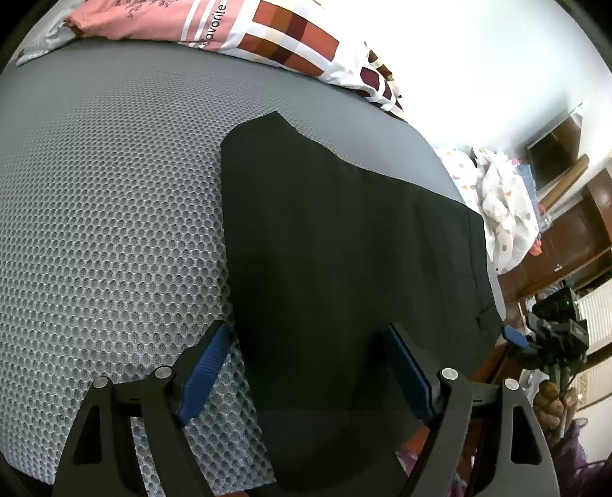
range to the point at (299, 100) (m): 0.30
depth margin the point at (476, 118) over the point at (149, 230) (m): 0.58
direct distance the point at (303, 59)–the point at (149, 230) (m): 0.38
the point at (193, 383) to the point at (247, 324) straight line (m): 0.05
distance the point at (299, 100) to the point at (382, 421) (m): 0.38
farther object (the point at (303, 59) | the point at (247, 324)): point at (303, 59)
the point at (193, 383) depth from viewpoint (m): 0.06
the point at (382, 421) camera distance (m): 0.11
